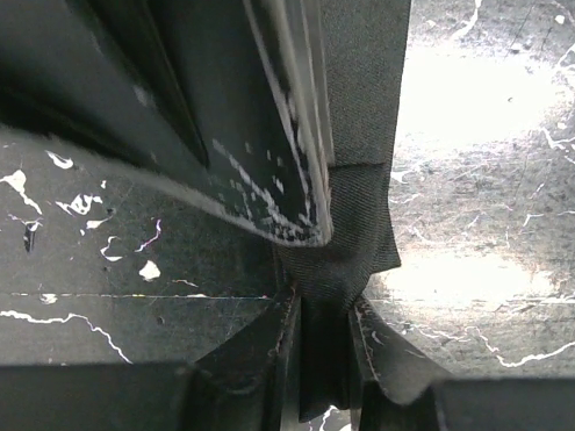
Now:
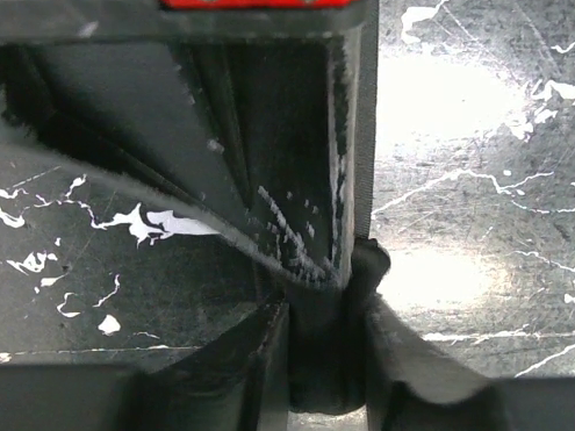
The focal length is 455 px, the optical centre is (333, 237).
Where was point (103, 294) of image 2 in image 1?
[145, 239]
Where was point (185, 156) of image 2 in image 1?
moved
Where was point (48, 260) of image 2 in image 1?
[93, 203]
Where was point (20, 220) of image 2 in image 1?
[69, 161]
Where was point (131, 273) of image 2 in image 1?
[173, 219]
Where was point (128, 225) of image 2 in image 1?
hidden
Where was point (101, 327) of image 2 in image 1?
[142, 272]
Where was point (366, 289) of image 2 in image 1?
moved
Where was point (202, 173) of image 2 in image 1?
moved
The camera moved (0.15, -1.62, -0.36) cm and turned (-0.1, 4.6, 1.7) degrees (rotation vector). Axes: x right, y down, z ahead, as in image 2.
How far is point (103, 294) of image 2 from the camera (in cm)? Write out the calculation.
Same point in image 1: (145, 239)
Lens distortion: small
Without the rotation = (145, 239) rotated by (0.1, -4.6, -1.7) degrees = (101, 245)
Parallax in y = 245 − 294 = -49 px
Pixels from centre = 245 − 237 = 8 px
Depth = (focal length × move down − pixels from centre × move ahead) / parallax = (455 × (-1.62) − 8 × (-0.36)) / (-49) = (-737.1 − (-2.88)) / (-49) = -734.22 / (-49) = 15.0 cm
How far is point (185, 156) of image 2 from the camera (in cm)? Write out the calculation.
Same point in image 1: it moved, so can't triangulate
Depth ≈ 9.1 cm
